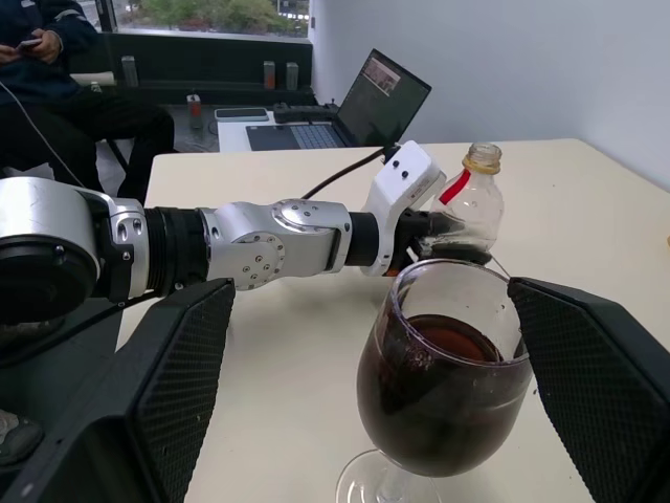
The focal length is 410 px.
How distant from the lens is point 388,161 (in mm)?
358

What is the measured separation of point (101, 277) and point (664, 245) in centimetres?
67.1

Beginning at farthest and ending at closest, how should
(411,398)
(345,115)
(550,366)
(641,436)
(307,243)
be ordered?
(345,115)
(307,243)
(411,398)
(550,366)
(641,436)

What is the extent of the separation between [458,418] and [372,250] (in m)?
0.203

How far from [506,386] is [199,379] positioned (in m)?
0.136

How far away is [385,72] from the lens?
3.411ft

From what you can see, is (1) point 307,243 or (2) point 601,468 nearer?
(2) point 601,468

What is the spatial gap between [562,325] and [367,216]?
0.935 feet

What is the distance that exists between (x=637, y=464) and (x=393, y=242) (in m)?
0.299

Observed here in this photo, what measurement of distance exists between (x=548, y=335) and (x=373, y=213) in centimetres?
28.5

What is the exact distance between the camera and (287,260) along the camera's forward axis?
33.1 cm

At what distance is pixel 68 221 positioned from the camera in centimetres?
23.7

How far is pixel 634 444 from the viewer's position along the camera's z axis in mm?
62

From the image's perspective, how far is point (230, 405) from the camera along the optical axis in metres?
0.320

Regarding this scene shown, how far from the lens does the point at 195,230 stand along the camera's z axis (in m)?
0.291

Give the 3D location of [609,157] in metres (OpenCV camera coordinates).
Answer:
(0.549, -0.183, 0.801)

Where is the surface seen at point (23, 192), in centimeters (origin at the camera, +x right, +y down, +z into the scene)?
(-17.6, -3.3, 23.2)

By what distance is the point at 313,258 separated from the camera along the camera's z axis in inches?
13.56

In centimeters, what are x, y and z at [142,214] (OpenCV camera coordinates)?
(-12.7, -2.5, 27.7)

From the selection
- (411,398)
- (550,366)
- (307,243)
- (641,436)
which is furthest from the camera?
(307,243)

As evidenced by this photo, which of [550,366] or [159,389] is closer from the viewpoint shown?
[159,389]

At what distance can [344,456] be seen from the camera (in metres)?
0.296
